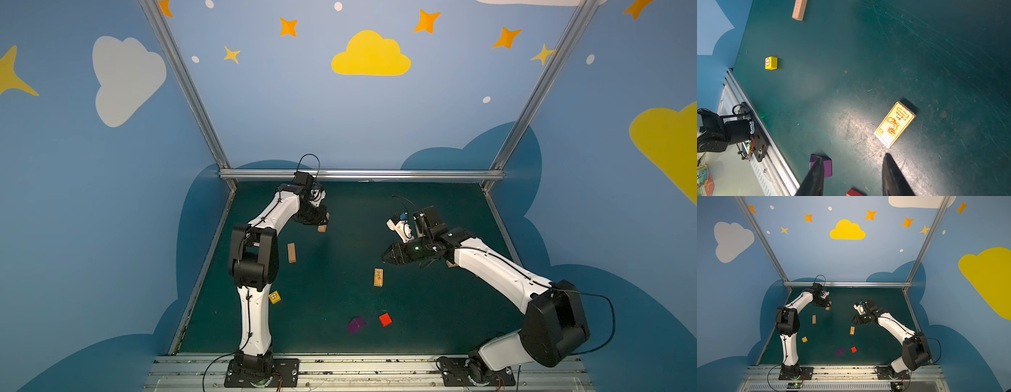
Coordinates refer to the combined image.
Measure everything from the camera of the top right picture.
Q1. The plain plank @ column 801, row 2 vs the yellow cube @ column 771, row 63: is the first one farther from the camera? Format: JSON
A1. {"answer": false}

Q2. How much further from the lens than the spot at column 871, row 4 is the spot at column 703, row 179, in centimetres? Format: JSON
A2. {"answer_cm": 39.4}

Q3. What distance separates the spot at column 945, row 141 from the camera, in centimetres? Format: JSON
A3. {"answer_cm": 19.5}

